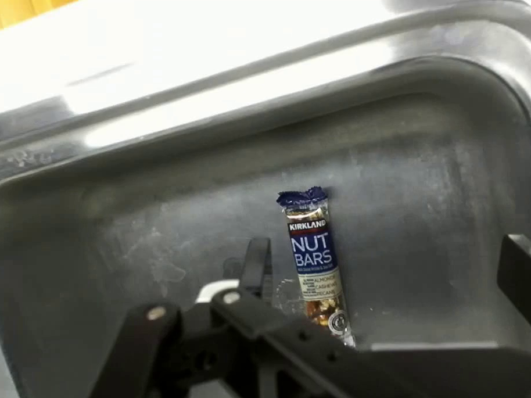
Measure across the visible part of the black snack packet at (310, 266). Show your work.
True size: about 3.6 cm
Edge pixels: (295, 269), (338, 261)
Size in pixels = sqrt((338 - 295)^2 + (269 - 261)^2) = 44 px
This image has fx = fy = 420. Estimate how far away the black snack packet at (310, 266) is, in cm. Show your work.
Distance = focal length * true size / size in pixels = 420 * 3.6 / 44 = 34.4 cm
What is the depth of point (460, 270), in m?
0.344
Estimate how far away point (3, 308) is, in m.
0.298
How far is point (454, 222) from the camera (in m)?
0.339
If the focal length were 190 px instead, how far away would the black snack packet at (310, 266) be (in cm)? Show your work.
Distance = focal length * true size / size in pixels = 190 * 3.6 / 44 = 15.5 cm
